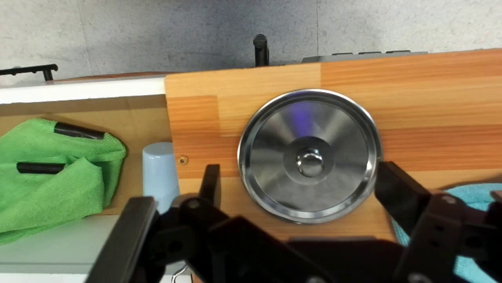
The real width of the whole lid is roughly 9.7 cm.
